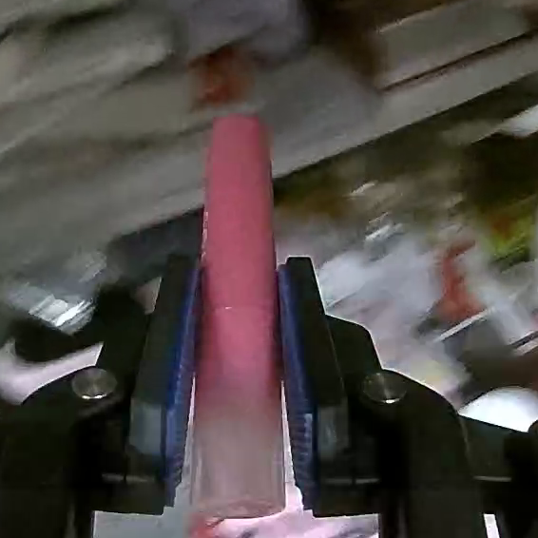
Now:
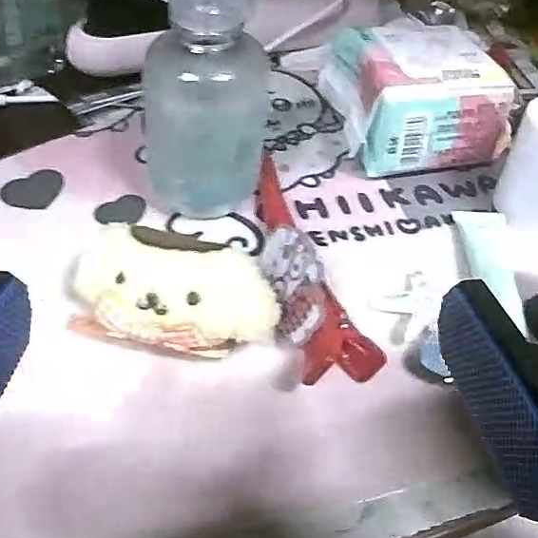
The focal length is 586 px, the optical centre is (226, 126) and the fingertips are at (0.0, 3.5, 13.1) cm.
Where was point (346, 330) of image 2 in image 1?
out of view
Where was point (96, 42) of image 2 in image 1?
[23, 373]
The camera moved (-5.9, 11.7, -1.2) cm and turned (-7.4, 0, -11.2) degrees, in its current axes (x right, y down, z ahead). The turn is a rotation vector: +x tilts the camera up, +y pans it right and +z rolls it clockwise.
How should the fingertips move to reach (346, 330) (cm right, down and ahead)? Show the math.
Same point in image 1: out of view, so can't triangulate
Depth ≈ 17.9 cm
Right of the camera ≈ 3.9 cm
Down from the camera ≈ 6.6 cm
From the fingertips = (right, down, depth) - fingertips = (3.9, 6.6, 17.9) - (0.0, 3.5, 13.1) = (3.9, 3.1, 4.8) cm
Between the fingers? no
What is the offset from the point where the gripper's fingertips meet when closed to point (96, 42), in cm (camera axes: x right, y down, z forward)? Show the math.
Same point in image 1: (23, 373)
Lens distortion: too large to triangulate
Depth ≈ 31.0 cm
Right of the camera ≈ -7.1 cm
Down from the camera ≈ -4.5 cm
From the fingertips = (right, down, depth) - fingertips = (-7.1, -4.5, 31.0) - (0.0, 3.5, 13.1) = (-7.1, -8.0, 17.9) cm
Between the fingers? no
